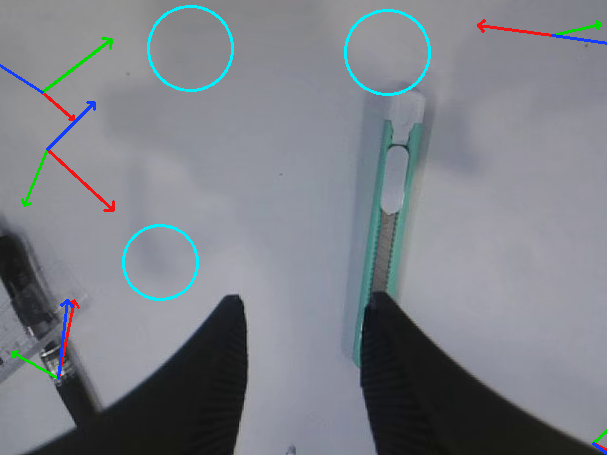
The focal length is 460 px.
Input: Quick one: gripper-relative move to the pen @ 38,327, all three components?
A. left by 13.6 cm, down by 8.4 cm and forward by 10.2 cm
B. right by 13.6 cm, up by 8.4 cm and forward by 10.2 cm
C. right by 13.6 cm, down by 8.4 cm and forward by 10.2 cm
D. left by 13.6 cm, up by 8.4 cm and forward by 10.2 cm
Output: A.
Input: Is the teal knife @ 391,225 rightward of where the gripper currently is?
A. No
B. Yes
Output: B.
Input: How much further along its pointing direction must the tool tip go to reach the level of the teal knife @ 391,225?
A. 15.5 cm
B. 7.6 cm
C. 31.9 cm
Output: B.
